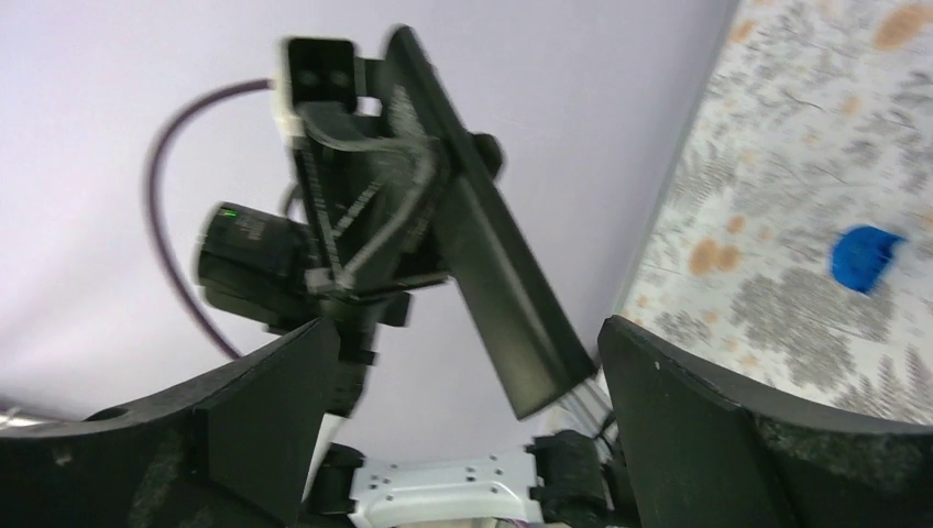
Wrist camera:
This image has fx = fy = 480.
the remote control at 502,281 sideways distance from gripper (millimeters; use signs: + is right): 10
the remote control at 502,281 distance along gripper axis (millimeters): 5
